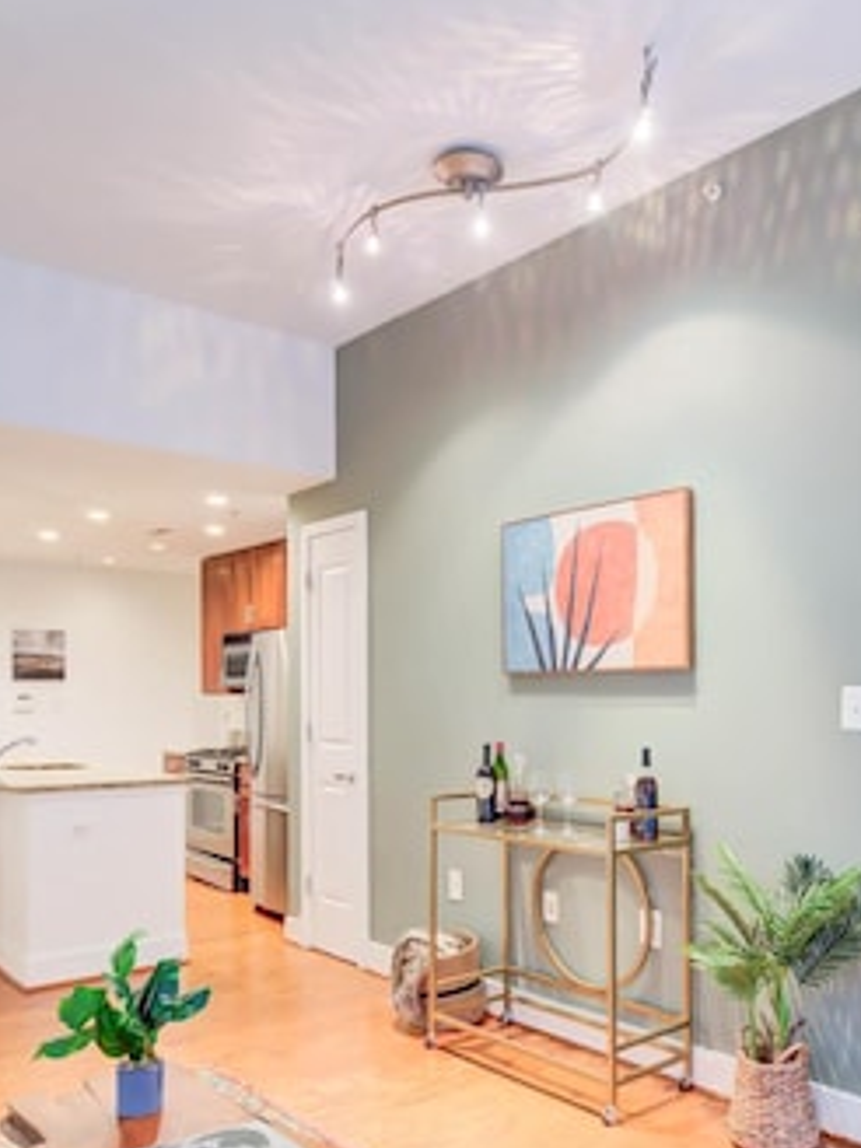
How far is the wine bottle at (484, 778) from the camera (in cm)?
363.5
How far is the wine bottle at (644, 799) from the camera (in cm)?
314.2
